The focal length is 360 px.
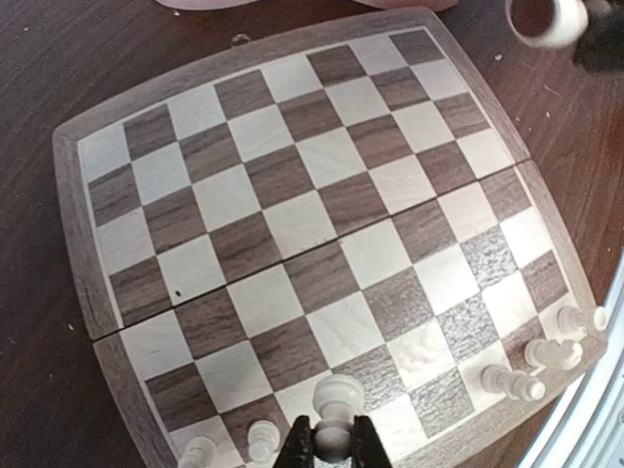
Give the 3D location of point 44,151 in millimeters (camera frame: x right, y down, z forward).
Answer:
(-202, -63, 216)

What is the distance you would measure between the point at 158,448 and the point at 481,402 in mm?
175

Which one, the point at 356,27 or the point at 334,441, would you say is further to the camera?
the point at 356,27

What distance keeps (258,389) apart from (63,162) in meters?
0.180

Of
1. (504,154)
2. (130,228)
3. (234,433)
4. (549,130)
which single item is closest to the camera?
(234,433)

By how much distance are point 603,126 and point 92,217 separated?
0.408 m

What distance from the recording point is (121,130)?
195 millimetres

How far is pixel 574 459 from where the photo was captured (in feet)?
0.583

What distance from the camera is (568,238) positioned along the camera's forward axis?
0.191m

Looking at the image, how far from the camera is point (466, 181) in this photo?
19.5cm

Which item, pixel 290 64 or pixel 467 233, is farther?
pixel 290 64

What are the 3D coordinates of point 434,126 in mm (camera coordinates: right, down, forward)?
(73, -66, 203)

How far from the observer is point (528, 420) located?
18.7 cm

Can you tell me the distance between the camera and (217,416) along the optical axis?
16.0 cm

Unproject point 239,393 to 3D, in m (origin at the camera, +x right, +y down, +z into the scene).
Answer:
(-0.036, 0.078, 0.164)

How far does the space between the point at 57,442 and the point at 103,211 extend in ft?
0.520

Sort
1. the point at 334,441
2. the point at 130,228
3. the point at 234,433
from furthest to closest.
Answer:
1. the point at 130,228
2. the point at 234,433
3. the point at 334,441

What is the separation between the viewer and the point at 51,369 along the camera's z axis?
0.596ft

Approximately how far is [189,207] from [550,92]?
0.300 meters

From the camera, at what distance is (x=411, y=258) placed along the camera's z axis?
0.183 meters

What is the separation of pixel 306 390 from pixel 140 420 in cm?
9.0

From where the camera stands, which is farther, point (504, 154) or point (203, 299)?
point (504, 154)

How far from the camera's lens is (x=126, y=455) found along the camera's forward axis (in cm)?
17.3
